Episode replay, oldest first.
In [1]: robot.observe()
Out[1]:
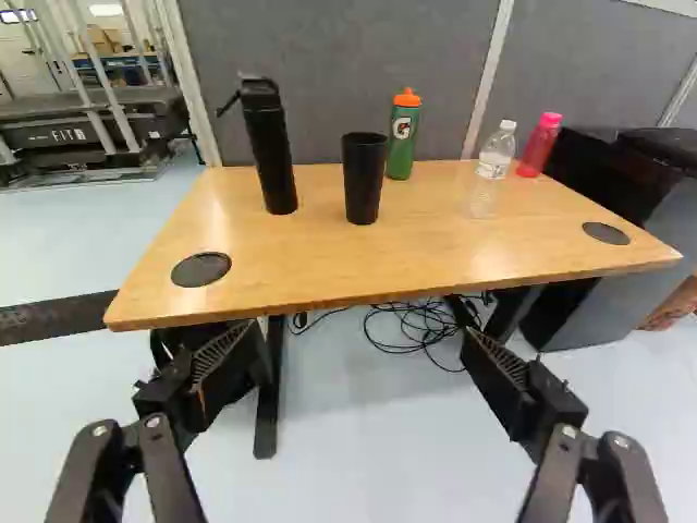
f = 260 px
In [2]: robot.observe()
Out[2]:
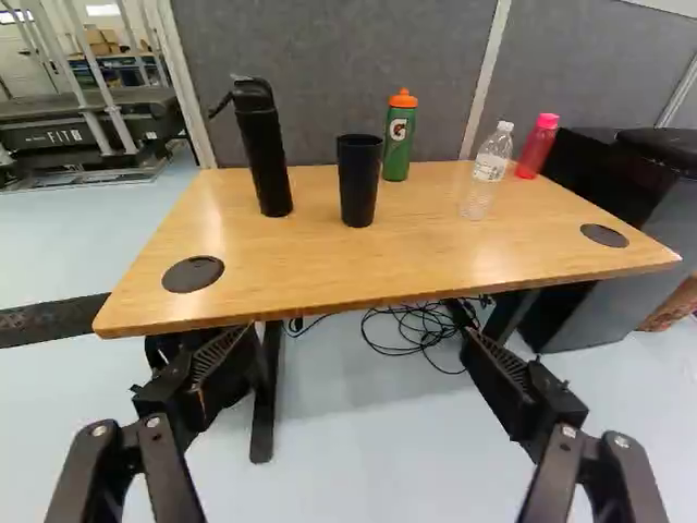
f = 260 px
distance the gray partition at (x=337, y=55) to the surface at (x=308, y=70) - 86mm
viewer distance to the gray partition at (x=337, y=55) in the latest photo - 695mm
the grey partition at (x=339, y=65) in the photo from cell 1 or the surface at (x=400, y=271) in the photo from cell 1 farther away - the grey partition at (x=339, y=65) in the photo from cell 1
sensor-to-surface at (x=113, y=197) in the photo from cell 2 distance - 2172mm
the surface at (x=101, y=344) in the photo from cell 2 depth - 1141mm
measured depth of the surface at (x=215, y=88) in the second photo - 692mm
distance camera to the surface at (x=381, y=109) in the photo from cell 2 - 800mm
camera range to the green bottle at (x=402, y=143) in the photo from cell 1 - 697mm
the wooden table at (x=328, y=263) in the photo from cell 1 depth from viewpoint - 469mm
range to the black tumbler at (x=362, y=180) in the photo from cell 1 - 499mm
